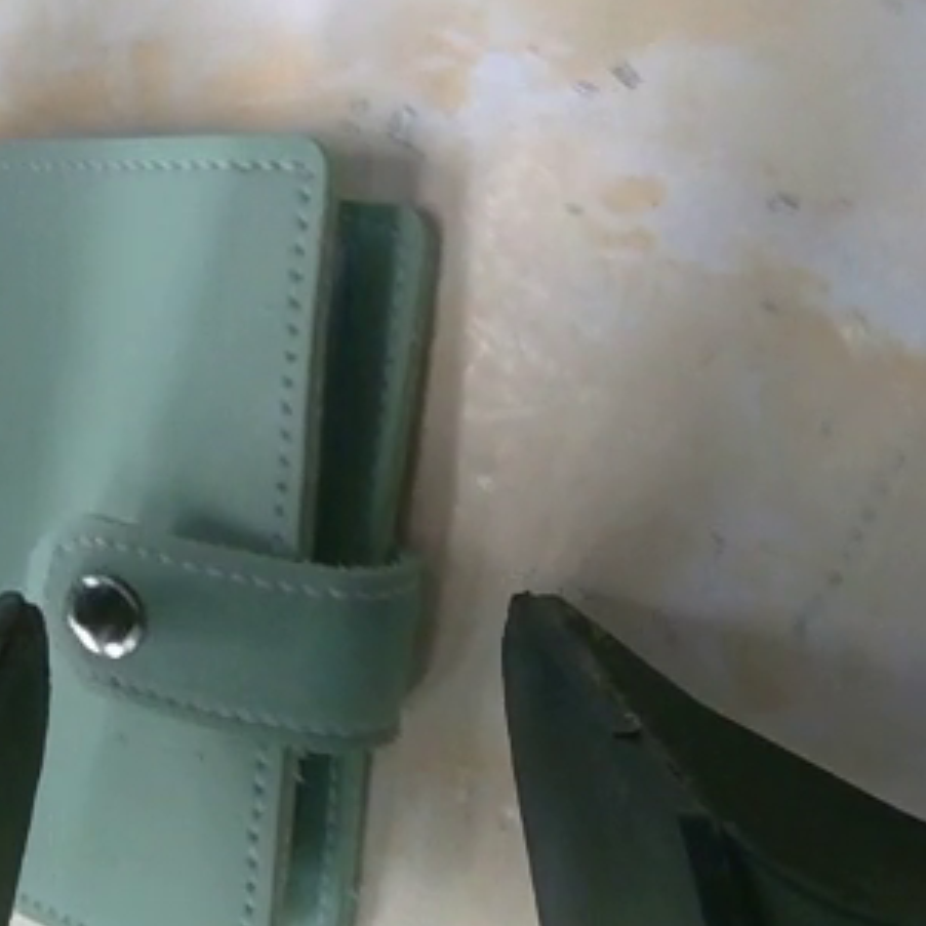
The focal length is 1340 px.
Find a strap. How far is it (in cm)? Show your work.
Position in the image: (275, 644)
Endpoints: (209, 721), (231, 550)
Size in the image = √((231 − 209)² + (721 − 550)²) = 172 px
Actual size ≈ 2.1 cm
Distance = focal length × actual size ÷ size in the image = 1340 × 2.1 ÷ 172 = 16.4 cm
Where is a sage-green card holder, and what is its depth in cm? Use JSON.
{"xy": [186, 303], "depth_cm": 16.2}
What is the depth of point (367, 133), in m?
0.162
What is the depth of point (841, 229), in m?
0.130
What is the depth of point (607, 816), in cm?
10.4
